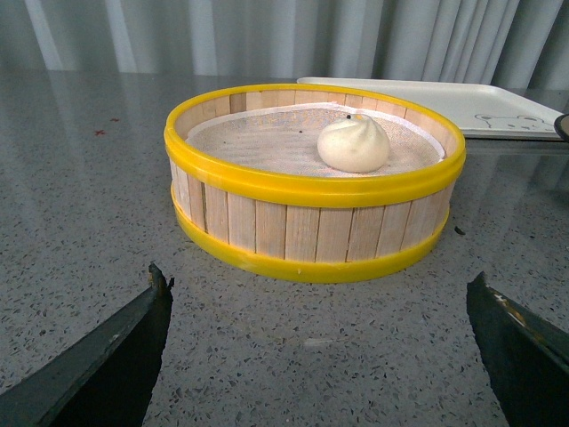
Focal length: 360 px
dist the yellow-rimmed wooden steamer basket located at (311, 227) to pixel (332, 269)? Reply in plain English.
Going straight from the yellow-rimmed wooden steamer basket located at (311, 227) to pixel (332, 269) covers 32 millimetres.

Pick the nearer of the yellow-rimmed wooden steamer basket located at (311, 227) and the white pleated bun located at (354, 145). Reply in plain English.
Comparing the yellow-rimmed wooden steamer basket located at (311, 227) and the white pleated bun located at (354, 145), the smaller distance from the camera belongs to the yellow-rimmed wooden steamer basket.

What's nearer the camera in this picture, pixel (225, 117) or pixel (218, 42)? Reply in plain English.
In the comparison between pixel (225, 117) and pixel (218, 42), the closer to the camera is pixel (225, 117).

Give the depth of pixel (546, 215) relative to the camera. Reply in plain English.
The depth of pixel (546, 215) is 290 millimetres.

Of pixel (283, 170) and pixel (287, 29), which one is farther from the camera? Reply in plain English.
Comparing how far pixel (287, 29) and pixel (283, 170) are from the camera, the farther is pixel (287, 29).

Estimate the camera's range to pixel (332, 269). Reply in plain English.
From the viewpoint of this photo, pixel (332, 269) is 204 millimetres away.

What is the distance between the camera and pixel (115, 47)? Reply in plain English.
Pixel (115, 47) lies at roughly 674 millimetres from the camera.

